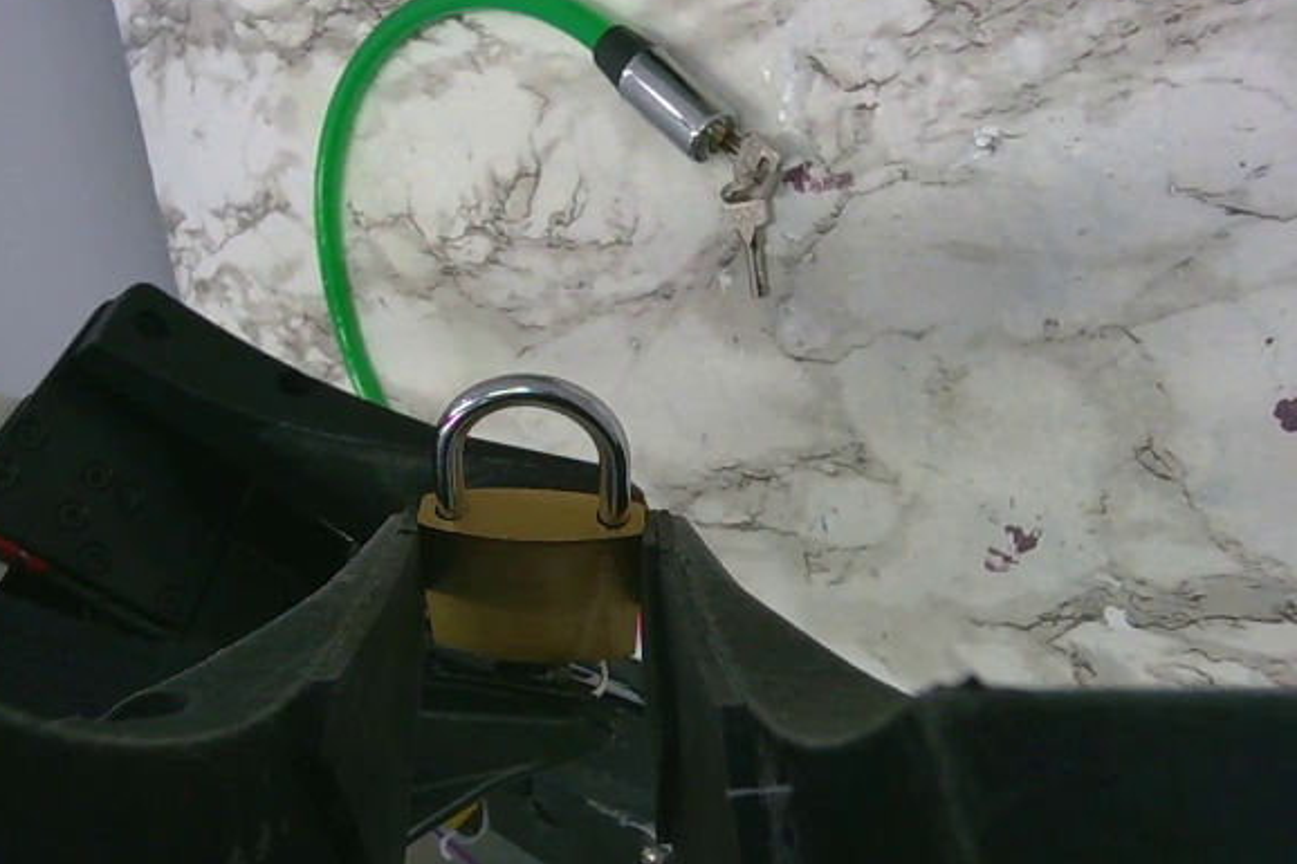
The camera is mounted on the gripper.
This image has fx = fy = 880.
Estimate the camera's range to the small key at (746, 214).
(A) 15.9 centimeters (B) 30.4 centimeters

B

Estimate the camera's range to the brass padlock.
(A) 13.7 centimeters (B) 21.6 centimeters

A

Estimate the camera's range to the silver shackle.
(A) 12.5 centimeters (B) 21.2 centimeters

A

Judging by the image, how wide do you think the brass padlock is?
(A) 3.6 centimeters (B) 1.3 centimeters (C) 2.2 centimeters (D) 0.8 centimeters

A

